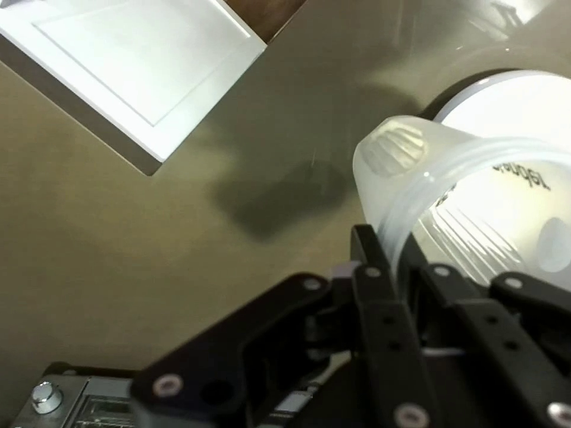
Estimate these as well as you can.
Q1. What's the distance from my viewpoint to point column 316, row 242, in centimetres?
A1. ~51.7 cm

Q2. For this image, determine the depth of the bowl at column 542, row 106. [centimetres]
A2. ~34.4 cm

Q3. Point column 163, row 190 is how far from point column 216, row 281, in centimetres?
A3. ~14.0 cm

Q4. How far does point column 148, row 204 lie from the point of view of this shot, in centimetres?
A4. ~51.7 cm

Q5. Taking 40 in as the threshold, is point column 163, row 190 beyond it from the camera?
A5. No

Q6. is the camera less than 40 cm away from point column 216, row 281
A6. No

